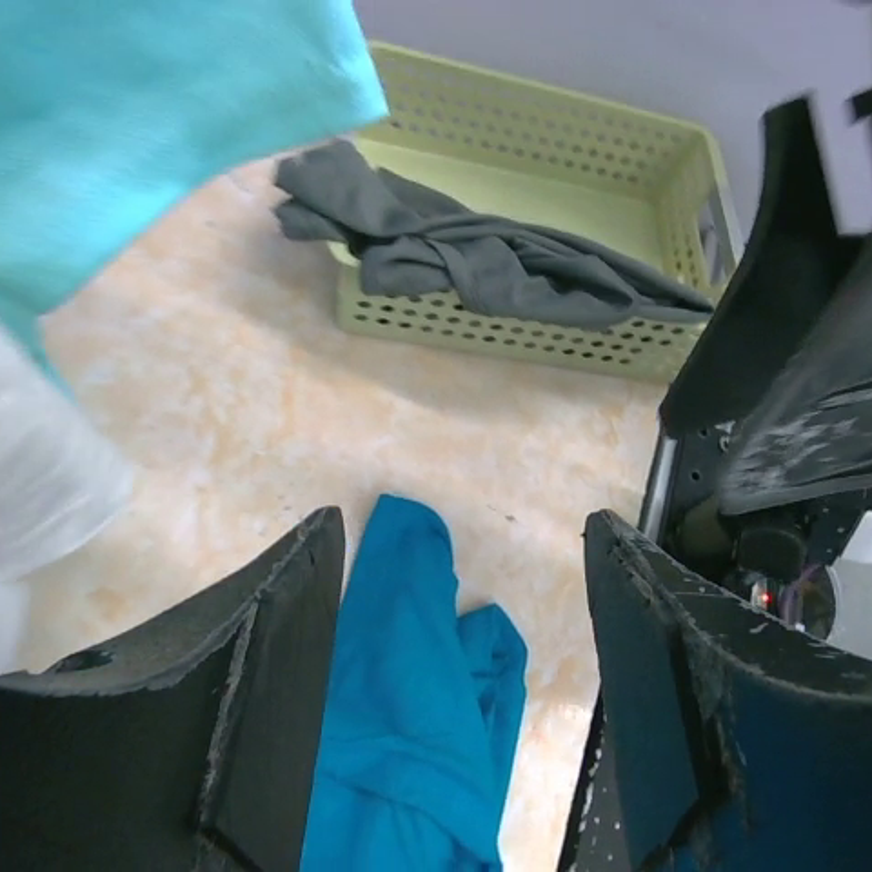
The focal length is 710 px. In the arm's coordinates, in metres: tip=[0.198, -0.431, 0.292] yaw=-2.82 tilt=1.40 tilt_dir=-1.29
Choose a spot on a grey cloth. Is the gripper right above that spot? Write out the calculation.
Grey cloth: pixel (471, 246)
Spot straight below the gripper: (356, 709)
Offset right in the picture ~ 0.041 m
Offset up in the picture ~ 0.254 m
Picture right, in the arm's axes = (cos(yaw), sin(yaw)) = (cos(-2.82), sin(-2.82)) = (-0.949, -0.316)
Picture up, in the arm's axes = (-sin(yaw), cos(yaw)) = (0.316, -0.949)
Move = offset right * picture right + offset up * picture up = 0.041 * (-0.949, -0.316) + 0.254 * (0.316, -0.949) = (0.041, -0.254) m
New position = tip + move = (0.198, -0.431) + (0.041, -0.254) = (0.239, -0.685) m
Length of the move = sqrt(0.041**2 + (-0.254)**2) = 0.257 m
Lined up (within 0.02 m)? 0.257 >= 0.02, so no
